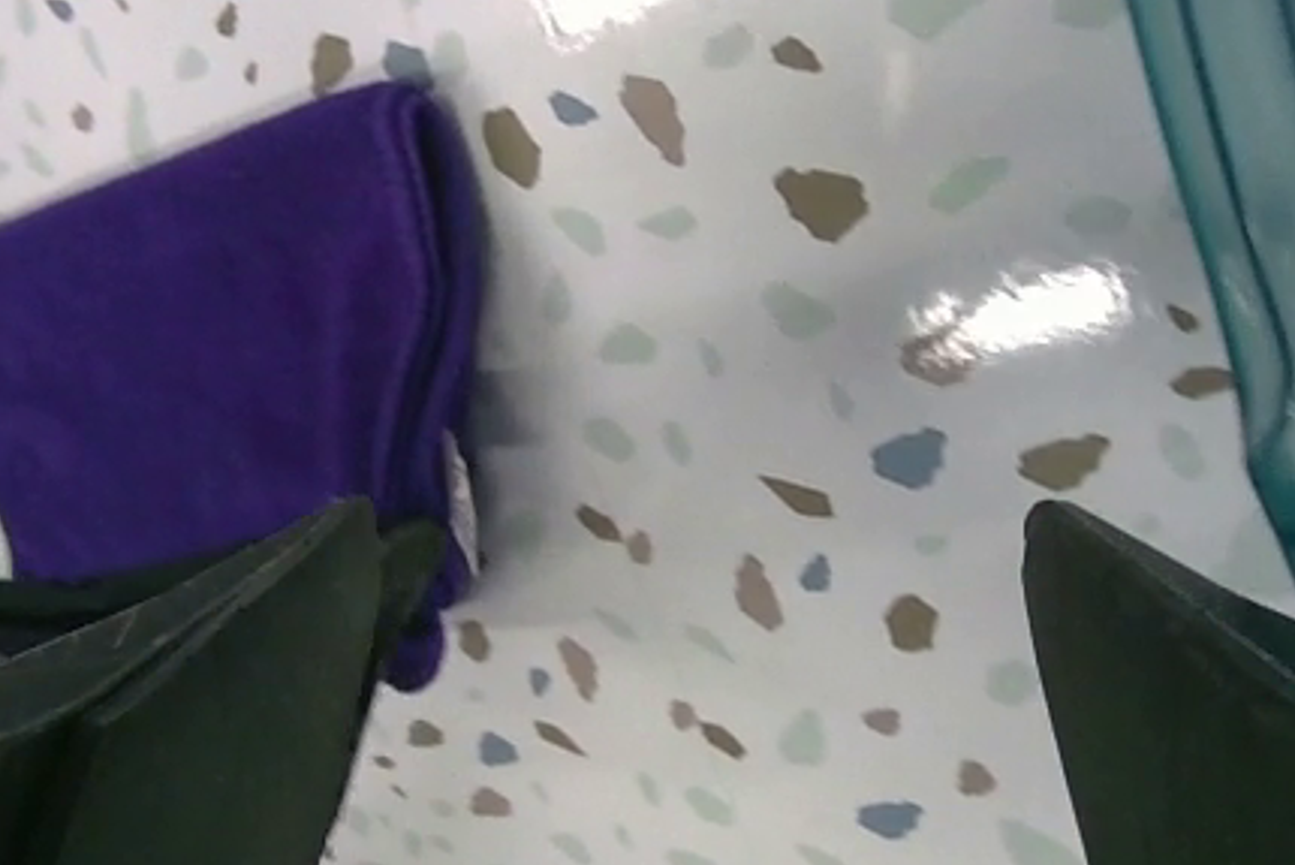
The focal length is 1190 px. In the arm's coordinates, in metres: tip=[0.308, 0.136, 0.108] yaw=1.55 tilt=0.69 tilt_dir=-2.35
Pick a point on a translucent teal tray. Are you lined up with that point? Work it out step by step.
Translucent teal tray: pixel (1284, 55)
Going straight down, the gripper lands at: (974, 300)
Error right in the picture ≈ 0.055 m
Error up in the picture ≈ 0.060 m
Picture right, in the arm's axes = (cos(yaw), sin(yaw)) = (cos(1.55), sin(1.55)) = (0.021, 1.000)
Picture up, in the arm's axes = (-sin(yaw), cos(yaw)) = (-1.000, 0.021)
Move = error right × picture right + error up × picture up = 0.055 × (0.021, 1.000) + 0.060 × (-1.000, 0.021) = (-0.059, 0.056) m
New position = tip + move = (0.308, 0.136) + (-0.059, 0.056) = (0.249, 0.192) m
Distance to move = √((-0.059)² + 0.056²) = 0.081 m
Lined up (within 0.02 m)? 0.081 ≥ 0.02, so no
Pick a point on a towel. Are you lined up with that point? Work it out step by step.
Towel: pixel (209, 348)
Going straight down, the gripper lands at: (974, 300)
Error right in the picture ≈ -0.216 m
Error up in the picture ≈ -0.050 m
Picture right, in the arm's axes = (cos(yaw), sin(yaw)) = (cos(1.55), sin(1.55)) = (0.021, 1.000)
Picture up, in the arm's axes = (-sin(yaw), cos(yaw)) = (-1.000, 0.021)
Move = error right × picture right + error up × picture up = -0.216 × (0.021, 1.000) + (-0.050) × (-1.000, 0.021) = (0.045, -0.217) m
New position = tip + move = (0.308, 0.136) + (0.045, -0.217) = (0.353, -0.081) m
Distance to move = √(0.045² + (-0.217)²) = 0.222 m
Lined up (within 0.02 m)? 0.222 ≥ 0.02, so no
